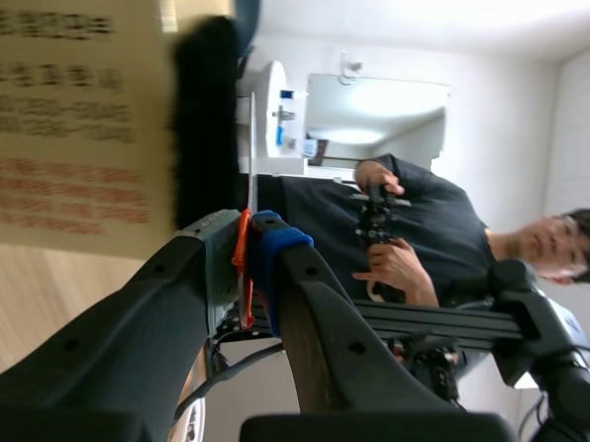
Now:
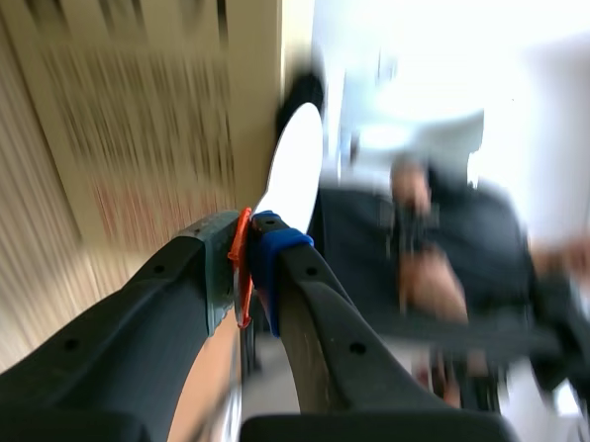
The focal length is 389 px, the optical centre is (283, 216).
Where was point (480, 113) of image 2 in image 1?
[440, 110]
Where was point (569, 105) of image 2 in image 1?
[522, 102]
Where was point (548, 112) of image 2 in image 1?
[503, 109]
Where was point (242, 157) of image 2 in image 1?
[141, 126]
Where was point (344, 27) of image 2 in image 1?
[306, 24]
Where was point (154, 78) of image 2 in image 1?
[29, 32]
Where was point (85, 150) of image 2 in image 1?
out of view
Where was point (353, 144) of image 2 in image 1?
[318, 142]
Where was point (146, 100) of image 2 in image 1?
[23, 59]
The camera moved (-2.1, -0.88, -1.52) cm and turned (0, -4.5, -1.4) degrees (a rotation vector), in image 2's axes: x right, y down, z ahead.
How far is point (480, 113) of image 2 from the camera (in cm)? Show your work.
In image 1: (440, 110)
Lens distortion: small
With the camera's turn undone = (440, 110) rotated by (0, 4.5, 1.4) degrees = (479, 111)
Parallax in y = 111 - 113 = -2 px, too small to triangulate
Estimated depth ≈ 247.1 cm
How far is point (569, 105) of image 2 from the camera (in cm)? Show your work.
In image 1: (522, 102)
Lens distortion: too large to triangulate
Estimated depth ≈ 233.5 cm
